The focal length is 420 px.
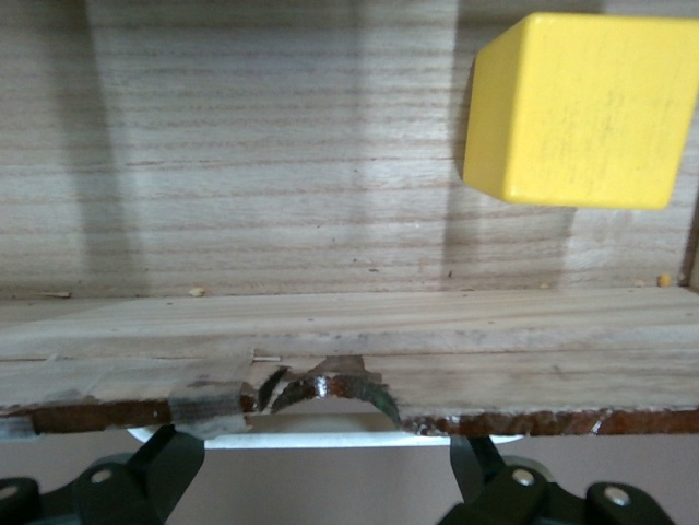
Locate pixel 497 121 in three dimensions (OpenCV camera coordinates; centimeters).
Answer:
(4.9, -4.9, 14.2)

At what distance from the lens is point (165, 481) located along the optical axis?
4.76 inches

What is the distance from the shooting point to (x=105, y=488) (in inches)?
3.89

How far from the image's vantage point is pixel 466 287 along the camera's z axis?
0.626 feet

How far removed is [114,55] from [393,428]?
0.199 meters

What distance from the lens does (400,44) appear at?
0.164m

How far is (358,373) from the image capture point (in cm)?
11.7

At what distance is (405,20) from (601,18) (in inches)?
2.72

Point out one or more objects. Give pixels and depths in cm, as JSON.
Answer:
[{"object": "handle", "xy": [328, 440], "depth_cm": 20.6}, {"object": "block", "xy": [578, 108], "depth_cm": 12.9}, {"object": "drawer", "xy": [273, 197], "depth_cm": 17.9}]

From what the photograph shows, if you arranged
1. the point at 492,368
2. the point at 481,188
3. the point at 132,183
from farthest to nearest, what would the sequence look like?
the point at 132,183 > the point at 481,188 > the point at 492,368

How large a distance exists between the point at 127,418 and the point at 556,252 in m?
0.174

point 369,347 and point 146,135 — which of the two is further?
point 146,135

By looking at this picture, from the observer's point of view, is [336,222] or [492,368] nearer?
[492,368]

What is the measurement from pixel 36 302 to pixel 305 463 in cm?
22.4

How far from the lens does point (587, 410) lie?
0.101 m

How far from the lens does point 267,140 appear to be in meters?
0.173

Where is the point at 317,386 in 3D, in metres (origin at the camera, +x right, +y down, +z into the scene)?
(-0.010, 0.032, 0.114)

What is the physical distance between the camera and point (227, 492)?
0.335m
